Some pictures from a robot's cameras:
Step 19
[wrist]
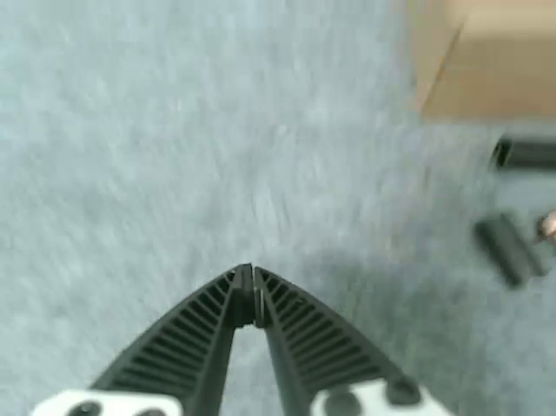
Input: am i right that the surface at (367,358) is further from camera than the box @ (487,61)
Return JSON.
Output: {"answer": false}
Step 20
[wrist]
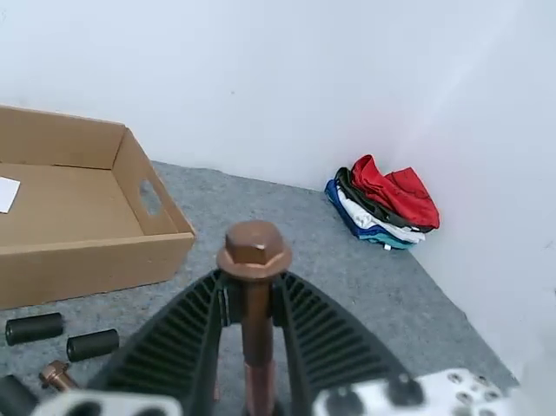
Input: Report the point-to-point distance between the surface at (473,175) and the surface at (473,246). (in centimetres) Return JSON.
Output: {"answer_cm": 13}
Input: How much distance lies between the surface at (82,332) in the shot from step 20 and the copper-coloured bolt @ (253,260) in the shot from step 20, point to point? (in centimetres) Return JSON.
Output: {"answer_cm": 26}
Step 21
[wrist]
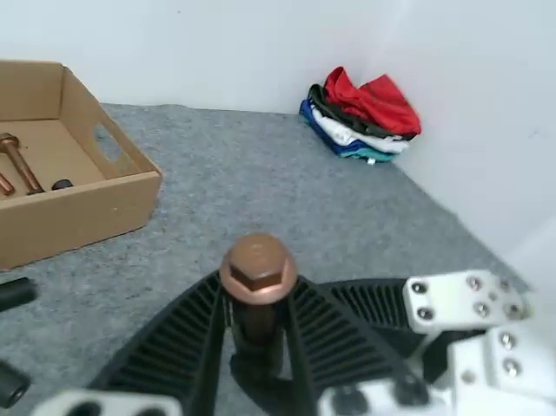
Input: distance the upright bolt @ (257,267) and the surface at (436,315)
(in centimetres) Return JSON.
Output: {"answer_cm": 7}
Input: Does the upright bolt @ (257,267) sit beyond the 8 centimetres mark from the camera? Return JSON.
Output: {"answer": true}
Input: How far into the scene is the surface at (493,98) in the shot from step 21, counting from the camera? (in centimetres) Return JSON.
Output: {"answer_cm": 62}
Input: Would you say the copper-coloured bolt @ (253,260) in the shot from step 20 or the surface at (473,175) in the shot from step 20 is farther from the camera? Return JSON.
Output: {"answer": "surface at (473,175) in the shot from step 20"}
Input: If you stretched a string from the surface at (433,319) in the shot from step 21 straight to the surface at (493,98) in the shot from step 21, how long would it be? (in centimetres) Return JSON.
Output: {"answer_cm": 60}
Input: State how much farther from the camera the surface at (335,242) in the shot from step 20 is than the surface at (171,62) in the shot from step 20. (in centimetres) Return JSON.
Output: {"answer_cm": 17}
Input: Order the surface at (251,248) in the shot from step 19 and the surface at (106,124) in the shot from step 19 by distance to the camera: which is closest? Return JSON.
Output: {"answer": "surface at (251,248) in the shot from step 19"}
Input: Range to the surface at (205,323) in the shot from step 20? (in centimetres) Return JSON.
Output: {"answer_cm": 10}
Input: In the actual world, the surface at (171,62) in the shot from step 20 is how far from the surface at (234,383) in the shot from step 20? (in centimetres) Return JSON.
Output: {"answer_cm": 37}
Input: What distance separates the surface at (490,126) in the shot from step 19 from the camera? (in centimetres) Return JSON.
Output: {"answer_cm": 23}
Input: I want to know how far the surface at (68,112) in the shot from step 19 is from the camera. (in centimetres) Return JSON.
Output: {"answer_cm": 24}
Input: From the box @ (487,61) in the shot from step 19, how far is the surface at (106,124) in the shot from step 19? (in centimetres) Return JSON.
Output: {"answer_cm": 21}
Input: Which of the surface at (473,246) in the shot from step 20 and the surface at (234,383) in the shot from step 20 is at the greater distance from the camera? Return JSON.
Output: {"answer": "surface at (473,246) in the shot from step 20"}
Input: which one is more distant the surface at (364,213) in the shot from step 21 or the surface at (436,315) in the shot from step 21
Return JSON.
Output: {"answer": "surface at (364,213) in the shot from step 21"}
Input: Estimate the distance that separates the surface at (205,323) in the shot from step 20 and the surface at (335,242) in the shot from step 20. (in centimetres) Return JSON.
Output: {"answer_cm": 57}
